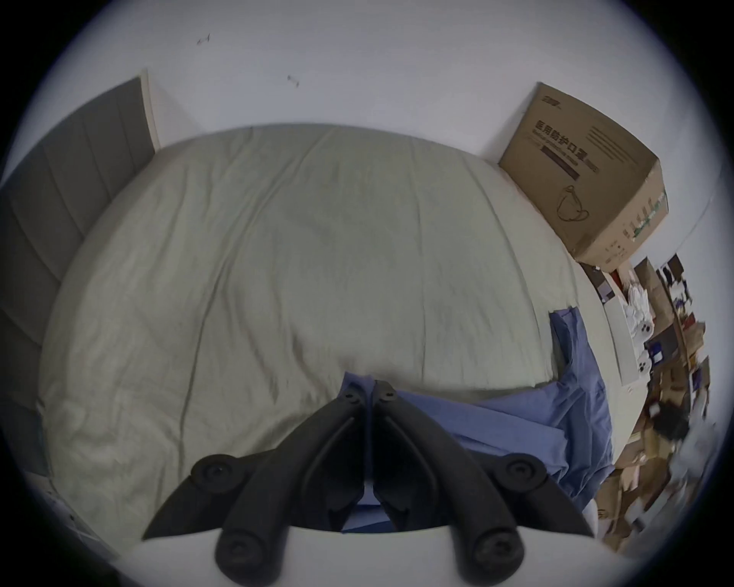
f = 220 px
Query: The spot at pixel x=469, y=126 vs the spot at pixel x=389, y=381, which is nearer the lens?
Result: spot at pixel x=389, y=381
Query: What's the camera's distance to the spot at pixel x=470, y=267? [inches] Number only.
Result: 13.2
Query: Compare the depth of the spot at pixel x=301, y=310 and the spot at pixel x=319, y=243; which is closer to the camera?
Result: spot at pixel x=301, y=310
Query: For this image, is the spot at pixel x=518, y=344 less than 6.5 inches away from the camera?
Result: no
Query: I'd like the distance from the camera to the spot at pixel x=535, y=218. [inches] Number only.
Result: 21.7
